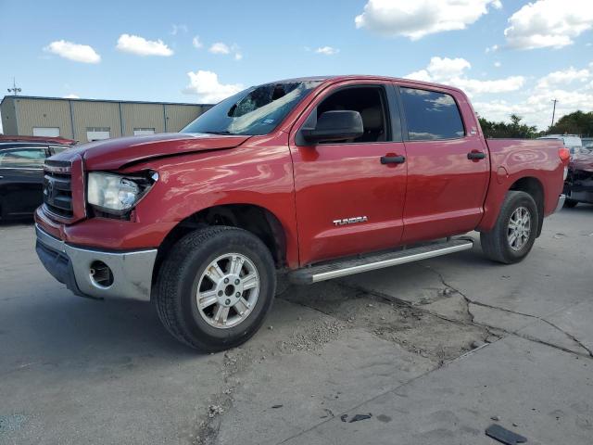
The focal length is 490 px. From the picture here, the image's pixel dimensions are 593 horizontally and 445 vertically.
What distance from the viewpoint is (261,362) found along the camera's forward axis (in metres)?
3.21

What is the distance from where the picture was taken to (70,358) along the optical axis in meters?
3.30

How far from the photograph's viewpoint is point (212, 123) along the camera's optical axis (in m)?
4.20

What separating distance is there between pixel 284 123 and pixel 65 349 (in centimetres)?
222

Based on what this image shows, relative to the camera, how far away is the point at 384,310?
4.16 metres

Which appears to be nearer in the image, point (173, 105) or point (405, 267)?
point (405, 267)

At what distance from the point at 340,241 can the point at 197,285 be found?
123 cm

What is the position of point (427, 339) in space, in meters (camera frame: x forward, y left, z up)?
(3.52, -0.94, -0.84)

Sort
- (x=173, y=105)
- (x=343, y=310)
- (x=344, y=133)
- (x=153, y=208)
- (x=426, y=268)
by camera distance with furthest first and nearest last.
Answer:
1. (x=173, y=105)
2. (x=426, y=268)
3. (x=343, y=310)
4. (x=344, y=133)
5. (x=153, y=208)

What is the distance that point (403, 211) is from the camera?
420 cm

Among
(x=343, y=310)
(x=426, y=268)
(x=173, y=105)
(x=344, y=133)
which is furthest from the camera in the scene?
(x=173, y=105)

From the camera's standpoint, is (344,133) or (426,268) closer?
(344,133)

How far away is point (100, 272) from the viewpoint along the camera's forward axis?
3.06 m

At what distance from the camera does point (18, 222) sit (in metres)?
9.62

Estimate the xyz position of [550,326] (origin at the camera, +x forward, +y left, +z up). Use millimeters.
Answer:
(3688, -1907, -782)

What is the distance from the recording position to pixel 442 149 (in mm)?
4469

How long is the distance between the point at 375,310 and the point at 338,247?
718 mm

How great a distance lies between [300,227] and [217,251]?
70 cm

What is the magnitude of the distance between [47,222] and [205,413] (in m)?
1.84

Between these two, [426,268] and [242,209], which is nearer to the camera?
[242,209]

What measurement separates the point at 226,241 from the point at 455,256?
3.71 meters

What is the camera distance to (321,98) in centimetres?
379

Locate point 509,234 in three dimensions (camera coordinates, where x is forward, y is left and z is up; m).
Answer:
(5.41, -2.34, -0.13)
